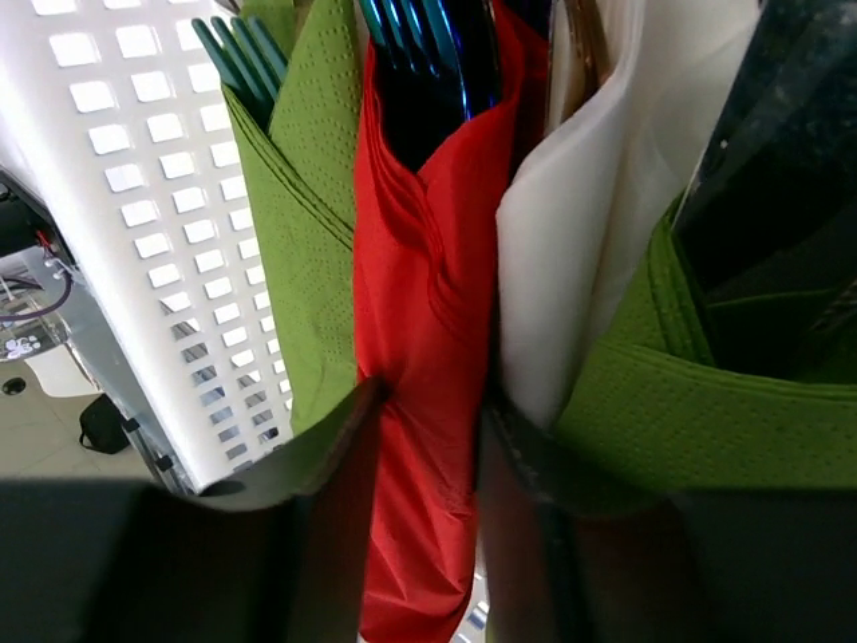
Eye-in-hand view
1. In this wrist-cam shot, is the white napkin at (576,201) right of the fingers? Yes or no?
yes
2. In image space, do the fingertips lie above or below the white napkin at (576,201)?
The fingertips appear below the white napkin at (576,201) in the picture.
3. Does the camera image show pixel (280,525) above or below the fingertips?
In the camera image, pixel (280,525) is below the fingertips.
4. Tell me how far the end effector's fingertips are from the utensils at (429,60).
3.3 in away.
